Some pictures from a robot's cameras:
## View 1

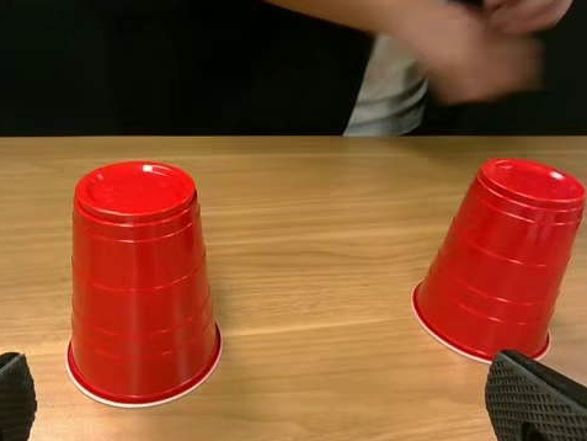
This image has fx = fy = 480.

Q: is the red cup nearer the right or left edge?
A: right
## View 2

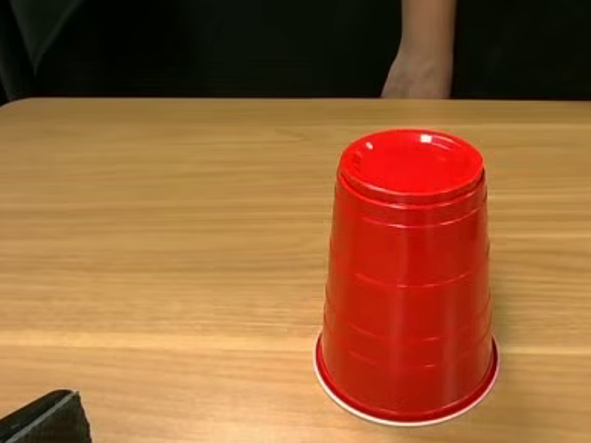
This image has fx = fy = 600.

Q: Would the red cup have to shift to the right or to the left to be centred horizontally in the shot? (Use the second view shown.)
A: left
